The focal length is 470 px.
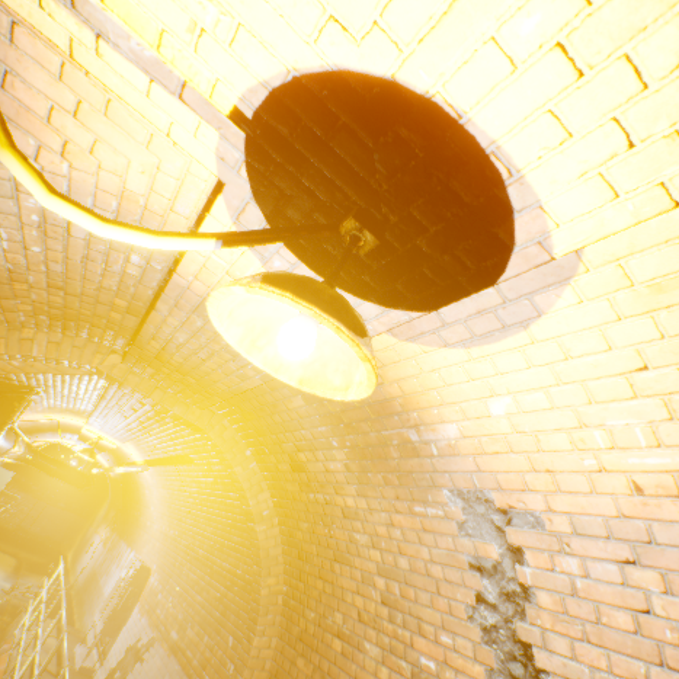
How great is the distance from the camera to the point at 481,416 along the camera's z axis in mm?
2003

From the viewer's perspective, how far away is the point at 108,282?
9.62ft

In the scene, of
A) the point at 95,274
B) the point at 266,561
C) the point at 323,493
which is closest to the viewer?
the point at 95,274

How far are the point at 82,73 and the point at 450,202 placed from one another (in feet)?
4.22

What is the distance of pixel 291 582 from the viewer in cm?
433

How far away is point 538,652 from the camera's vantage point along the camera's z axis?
2.02 meters

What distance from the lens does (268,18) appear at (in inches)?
42.5

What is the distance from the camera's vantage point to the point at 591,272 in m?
1.32

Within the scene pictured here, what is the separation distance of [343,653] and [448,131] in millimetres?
3667

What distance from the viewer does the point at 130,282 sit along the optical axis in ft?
9.40

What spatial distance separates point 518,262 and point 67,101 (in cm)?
161

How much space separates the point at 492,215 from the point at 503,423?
1.03 metres

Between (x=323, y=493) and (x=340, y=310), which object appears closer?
(x=340, y=310)

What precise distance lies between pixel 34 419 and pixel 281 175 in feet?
37.6

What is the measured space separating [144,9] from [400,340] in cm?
141

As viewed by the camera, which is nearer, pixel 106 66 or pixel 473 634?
pixel 106 66

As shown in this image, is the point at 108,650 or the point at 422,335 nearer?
the point at 422,335

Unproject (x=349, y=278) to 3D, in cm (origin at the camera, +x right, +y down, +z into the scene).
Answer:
(4, -22, 173)

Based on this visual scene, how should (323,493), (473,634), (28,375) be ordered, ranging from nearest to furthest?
(473,634), (323,493), (28,375)

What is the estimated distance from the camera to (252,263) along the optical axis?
195 centimetres

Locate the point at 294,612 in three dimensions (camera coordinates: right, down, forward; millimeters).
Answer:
(-405, 2512, 4185)

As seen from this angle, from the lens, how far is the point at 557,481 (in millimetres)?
1820

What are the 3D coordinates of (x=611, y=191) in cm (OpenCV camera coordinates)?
(61, -33, 102)
